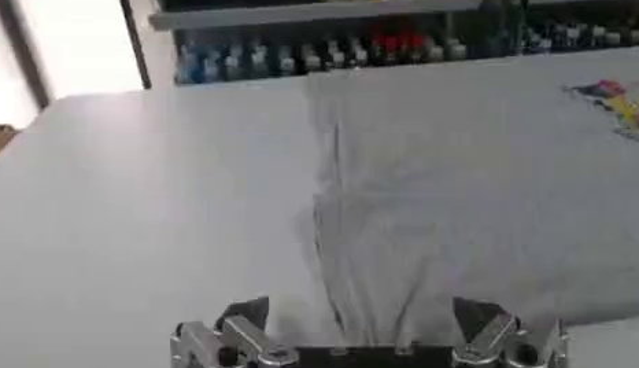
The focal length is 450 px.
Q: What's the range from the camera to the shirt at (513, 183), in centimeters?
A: I'd estimate 31.9 cm.
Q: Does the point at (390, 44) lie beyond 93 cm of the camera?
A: yes
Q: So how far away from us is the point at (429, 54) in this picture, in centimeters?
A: About 130.7 cm.
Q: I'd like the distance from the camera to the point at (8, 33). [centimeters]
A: The point at (8, 33) sits about 174.4 cm away.
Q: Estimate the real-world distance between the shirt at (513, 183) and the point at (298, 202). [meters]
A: Straight line: 0.155 m.
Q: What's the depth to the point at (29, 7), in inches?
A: Roughly 68.1 in from the viewpoint.
